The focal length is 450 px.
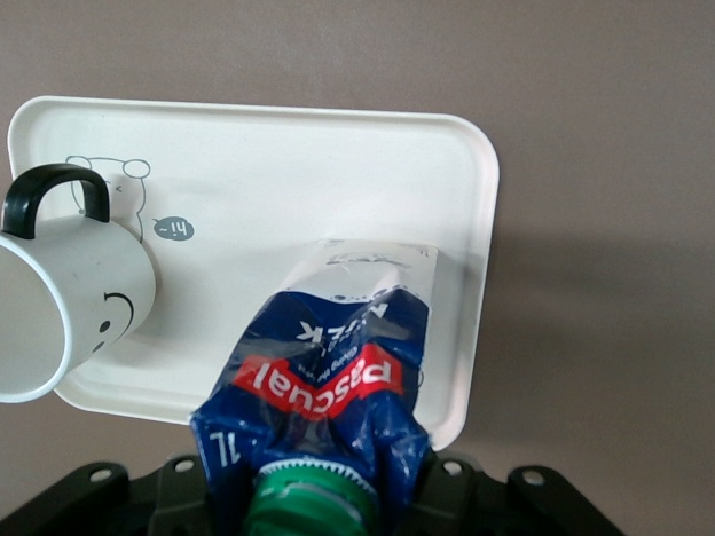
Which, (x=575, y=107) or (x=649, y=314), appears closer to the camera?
(x=575, y=107)

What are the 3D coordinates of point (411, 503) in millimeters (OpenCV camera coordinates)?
(12, 51, 95)

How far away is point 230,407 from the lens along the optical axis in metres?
0.102

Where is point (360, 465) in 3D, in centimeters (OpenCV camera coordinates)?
(0.1, 4.3, 9.5)

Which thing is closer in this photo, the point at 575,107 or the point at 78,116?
the point at 575,107

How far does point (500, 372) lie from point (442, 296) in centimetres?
6.5

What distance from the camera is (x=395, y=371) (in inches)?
4.45

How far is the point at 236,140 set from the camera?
0.271 metres

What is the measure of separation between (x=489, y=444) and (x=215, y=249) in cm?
22.7

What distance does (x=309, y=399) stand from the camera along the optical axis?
0.375 feet

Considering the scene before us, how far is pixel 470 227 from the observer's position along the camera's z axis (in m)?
0.264

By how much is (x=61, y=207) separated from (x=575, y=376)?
1.160ft

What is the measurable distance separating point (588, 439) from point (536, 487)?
0.225 meters

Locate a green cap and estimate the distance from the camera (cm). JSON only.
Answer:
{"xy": [313, 505], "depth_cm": 9.0}

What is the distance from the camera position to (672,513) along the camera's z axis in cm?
29.6

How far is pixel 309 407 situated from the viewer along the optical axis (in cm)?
11.2

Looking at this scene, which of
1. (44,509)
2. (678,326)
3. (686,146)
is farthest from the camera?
(678,326)

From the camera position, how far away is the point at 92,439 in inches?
13.67
